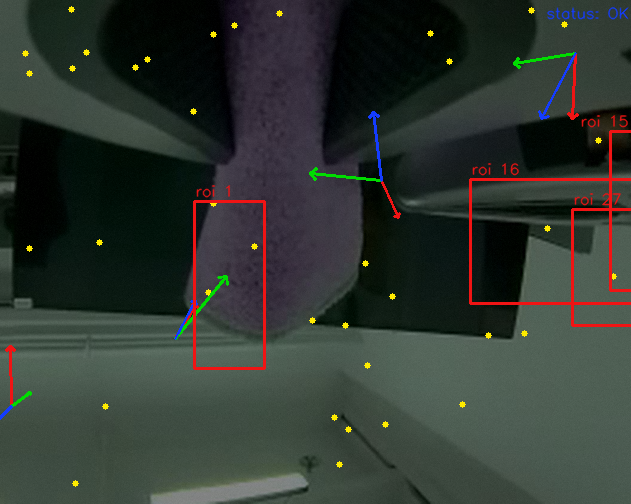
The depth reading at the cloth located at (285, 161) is 0.11 m.
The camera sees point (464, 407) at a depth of 2.64 m.
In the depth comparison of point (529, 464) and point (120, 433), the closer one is point (529, 464).
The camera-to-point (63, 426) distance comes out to 2.58 m.
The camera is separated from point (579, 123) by 0.10 m.
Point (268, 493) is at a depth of 2.16 m.
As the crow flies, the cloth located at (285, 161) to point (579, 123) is 0.09 m.
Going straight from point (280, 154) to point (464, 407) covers 3.08 m.
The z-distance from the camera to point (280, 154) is 0.11 m.
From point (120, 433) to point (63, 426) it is 0.56 m.
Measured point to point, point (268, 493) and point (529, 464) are 1.90 m apart.
